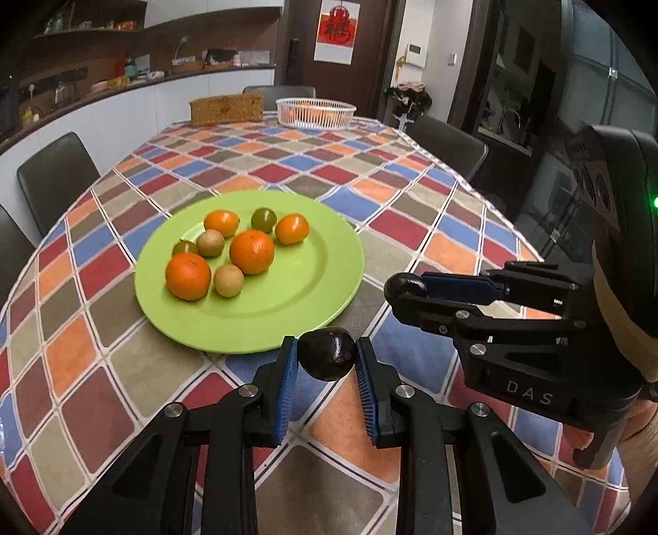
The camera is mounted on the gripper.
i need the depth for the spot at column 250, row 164 Roughly 15.9 in.
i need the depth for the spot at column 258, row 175 Roughly 14.7 in.
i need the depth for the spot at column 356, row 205 Roughly 13.2 in.
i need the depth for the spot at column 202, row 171 Roughly 14.8 in.
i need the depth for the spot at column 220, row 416 Roughly 2.5 in.
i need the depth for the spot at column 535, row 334 Roughly 3.1 in.
